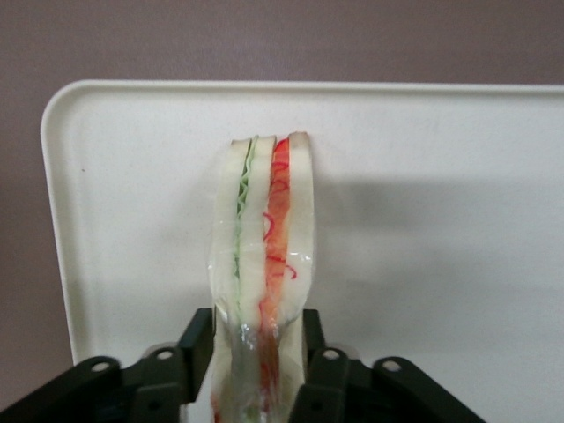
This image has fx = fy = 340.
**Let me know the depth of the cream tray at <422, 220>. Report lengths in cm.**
Its depth is about 21.4 centimeters.

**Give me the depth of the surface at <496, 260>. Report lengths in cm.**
The depth is 21.8 centimeters.

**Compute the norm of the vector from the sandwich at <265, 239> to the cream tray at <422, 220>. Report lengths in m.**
Approximately 0.111 meters.

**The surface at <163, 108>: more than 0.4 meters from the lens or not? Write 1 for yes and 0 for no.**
0

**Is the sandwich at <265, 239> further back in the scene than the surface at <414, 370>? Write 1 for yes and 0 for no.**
1

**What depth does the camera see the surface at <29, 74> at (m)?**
Its depth is about 0.206 meters.

